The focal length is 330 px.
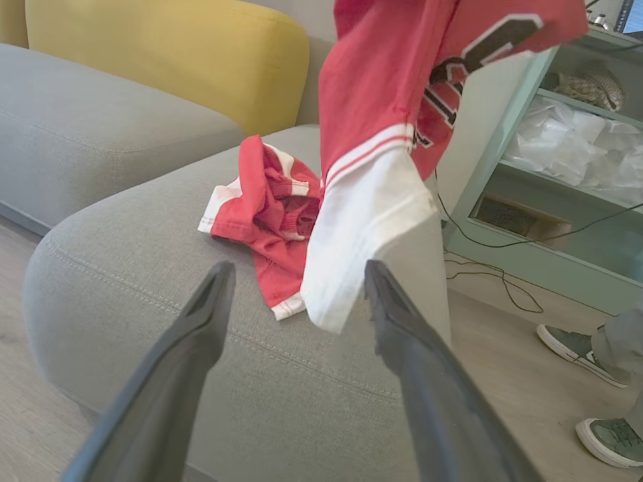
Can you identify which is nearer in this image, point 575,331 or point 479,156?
point 575,331

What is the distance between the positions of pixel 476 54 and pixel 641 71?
145.9cm

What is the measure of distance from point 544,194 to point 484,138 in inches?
12.56

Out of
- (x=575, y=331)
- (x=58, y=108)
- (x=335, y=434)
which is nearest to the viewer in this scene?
(x=335, y=434)

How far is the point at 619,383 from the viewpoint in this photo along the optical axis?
951mm

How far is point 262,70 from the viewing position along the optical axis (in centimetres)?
100.4

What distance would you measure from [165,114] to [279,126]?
0.438m

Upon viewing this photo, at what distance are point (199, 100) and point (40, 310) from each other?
0.906 m

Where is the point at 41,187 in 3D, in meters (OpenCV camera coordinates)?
(-0.596, -0.114, 0.656)

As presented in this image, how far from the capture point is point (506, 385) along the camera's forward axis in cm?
85.4

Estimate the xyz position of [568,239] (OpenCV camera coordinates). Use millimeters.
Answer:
(988, -4, 1327)

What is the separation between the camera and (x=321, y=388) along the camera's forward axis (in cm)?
32.8

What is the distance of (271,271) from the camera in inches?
14.54

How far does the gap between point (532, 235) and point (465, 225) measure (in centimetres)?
26.3

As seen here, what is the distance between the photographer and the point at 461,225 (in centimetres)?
136.7

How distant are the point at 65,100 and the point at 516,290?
1.550 meters

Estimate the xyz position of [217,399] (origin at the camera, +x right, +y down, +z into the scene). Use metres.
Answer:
(-0.109, 0.167, 0.342)

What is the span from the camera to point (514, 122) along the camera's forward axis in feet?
3.794

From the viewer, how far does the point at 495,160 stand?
3.982ft

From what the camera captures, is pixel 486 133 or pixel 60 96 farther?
pixel 486 133

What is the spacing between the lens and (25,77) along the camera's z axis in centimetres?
77.6

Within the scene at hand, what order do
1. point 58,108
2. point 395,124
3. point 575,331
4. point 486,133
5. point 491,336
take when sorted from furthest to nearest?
point 486,133, point 575,331, point 491,336, point 58,108, point 395,124

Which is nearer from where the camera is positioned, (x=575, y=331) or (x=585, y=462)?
(x=585, y=462)
